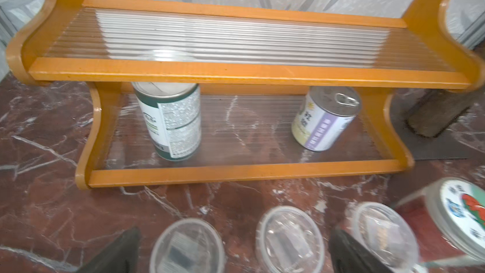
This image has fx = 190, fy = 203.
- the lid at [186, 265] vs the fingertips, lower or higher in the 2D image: lower
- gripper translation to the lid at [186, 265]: left: 43 millimeters, down: 102 millimeters and forward: 47 millimeters
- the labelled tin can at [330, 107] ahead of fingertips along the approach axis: 190 millimeters
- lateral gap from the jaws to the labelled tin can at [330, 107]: right: 136 millimeters
